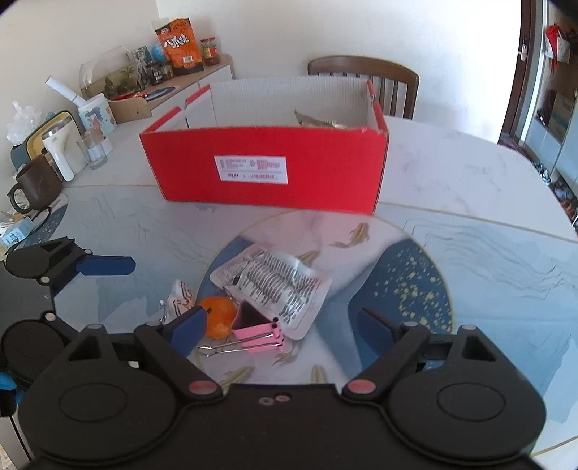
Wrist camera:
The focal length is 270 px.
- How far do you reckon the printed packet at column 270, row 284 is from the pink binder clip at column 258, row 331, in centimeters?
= 6
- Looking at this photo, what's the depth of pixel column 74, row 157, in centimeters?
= 46
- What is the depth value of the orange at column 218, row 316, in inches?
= 8
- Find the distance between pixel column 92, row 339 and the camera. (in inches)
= 3
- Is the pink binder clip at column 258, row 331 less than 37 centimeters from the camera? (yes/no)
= Yes
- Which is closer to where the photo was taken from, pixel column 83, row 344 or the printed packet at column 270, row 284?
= pixel column 83, row 344
